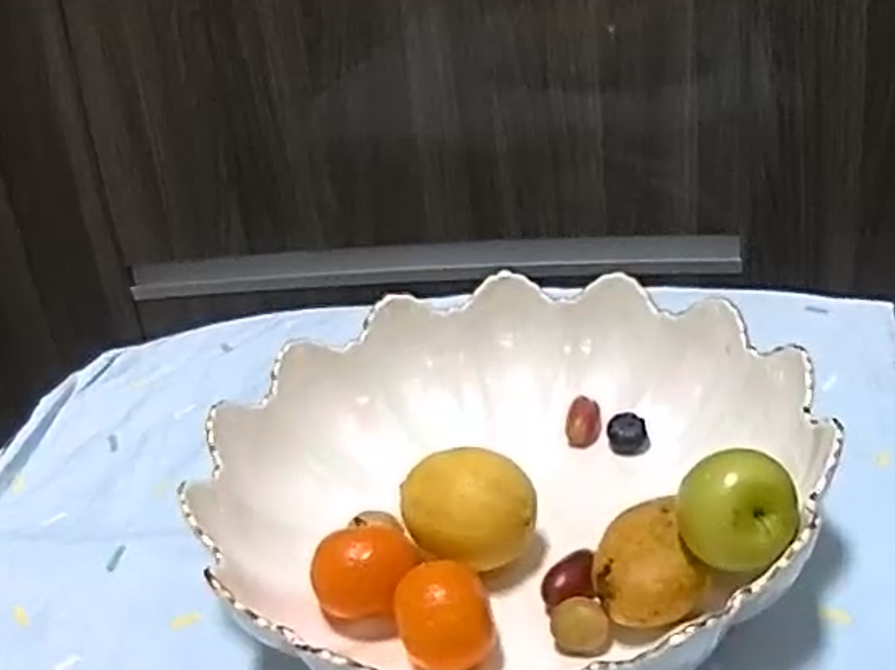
- What's the minimum gripper opening that fits around the green apple?
[A] 0.047 m
[B] 0.102 m
- [A] 0.047 m
- Which is more close to camera, the green apple or the white scalloped bowl?
[A] the green apple
[B] the white scalloped bowl
- [A] the green apple
- Find the distance between the white scalloped bowl near column 486, row 372 and the green apple near column 737, row 502.
[A] 0.201 m
[B] 0.355 m
- [A] 0.201 m
